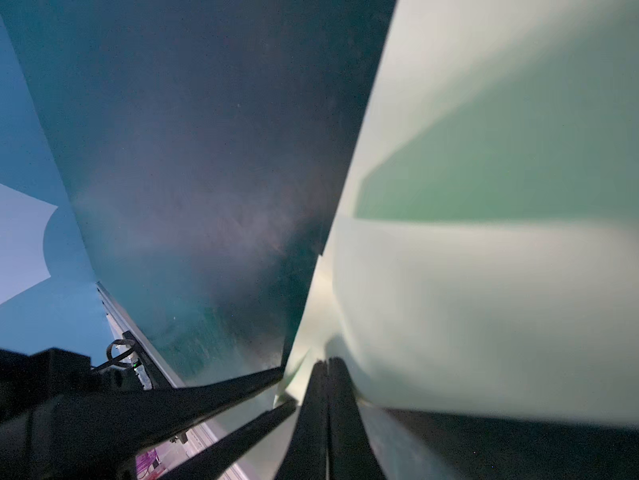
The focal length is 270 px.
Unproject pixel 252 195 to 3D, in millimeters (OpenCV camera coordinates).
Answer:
(-26, -17, 104)

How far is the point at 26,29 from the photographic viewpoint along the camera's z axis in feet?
0.997

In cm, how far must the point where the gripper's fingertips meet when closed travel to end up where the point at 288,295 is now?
3.0

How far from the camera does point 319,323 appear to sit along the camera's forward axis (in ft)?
0.333

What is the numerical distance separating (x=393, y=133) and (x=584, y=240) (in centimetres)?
3.9

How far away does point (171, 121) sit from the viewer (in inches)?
5.06

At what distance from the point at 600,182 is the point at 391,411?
8.1 centimetres

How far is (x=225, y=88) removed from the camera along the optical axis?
0.094 metres

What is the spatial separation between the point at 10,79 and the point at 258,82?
0.615 m

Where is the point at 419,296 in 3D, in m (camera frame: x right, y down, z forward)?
(0.026, 0.013, 0.070)

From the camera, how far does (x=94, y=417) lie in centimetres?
8.1

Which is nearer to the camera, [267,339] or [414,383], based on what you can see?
[414,383]

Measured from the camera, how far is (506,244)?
0.174ft

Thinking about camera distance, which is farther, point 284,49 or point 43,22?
point 43,22

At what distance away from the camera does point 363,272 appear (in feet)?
0.261

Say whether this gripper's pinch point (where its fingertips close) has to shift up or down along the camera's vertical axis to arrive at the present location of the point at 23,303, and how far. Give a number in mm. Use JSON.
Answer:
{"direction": "down", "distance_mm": 64}

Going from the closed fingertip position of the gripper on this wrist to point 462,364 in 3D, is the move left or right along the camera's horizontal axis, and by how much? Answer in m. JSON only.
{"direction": "right", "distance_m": 0.036}

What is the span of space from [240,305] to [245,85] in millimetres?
98

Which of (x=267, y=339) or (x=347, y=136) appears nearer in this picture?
(x=347, y=136)

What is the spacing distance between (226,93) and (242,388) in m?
0.104

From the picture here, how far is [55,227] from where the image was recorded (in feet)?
1.653

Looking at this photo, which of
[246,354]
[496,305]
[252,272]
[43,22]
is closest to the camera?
[496,305]

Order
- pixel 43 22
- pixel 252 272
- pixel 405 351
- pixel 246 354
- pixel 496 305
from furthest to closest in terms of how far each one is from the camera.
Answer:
pixel 43 22, pixel 246 354, pixel 252 272, pixel 405 351, pixel 496 305

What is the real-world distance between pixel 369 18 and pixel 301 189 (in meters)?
0.045

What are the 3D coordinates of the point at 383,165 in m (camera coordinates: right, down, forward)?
(0.016, -0.017, 0.064)

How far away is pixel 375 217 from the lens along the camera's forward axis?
71mm

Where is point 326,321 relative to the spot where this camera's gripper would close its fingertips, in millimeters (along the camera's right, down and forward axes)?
(3, -18, 1)
